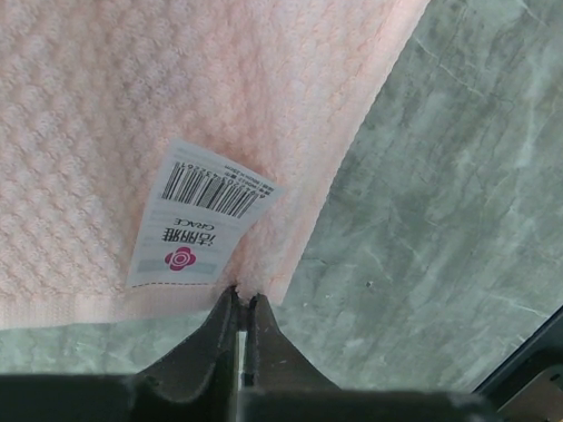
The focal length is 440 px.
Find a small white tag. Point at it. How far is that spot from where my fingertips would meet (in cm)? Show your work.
Where the fingertips would meet: pixel (248, 303), depth ≈ 14.9 cm
Small white tag: pixel (206, 198), depth ≈ 12.2 cm
Forward = object depth − fingertip depth = 12.2 − 14.9 = -2.7 cm
Right of the fingertips ≈ -1.1 cm
Down from the fingertips ≈ -3.2 cm
Straight-line distance = √(forward² + right² + down²) = √((-2.7)² + (-1.1)² + (-3.2)²) = 4.3 cm
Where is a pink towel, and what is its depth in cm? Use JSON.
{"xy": [56, 89], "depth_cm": 9.7}
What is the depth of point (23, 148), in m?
0.103
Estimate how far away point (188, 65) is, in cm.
10.4
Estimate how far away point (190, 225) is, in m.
0.126
